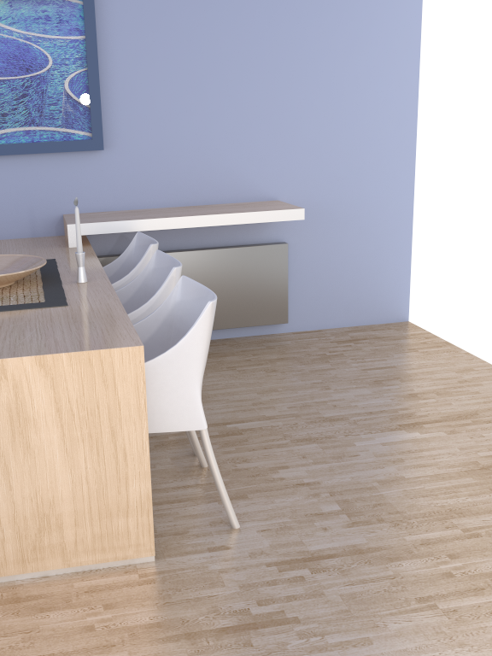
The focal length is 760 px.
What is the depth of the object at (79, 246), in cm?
307.9
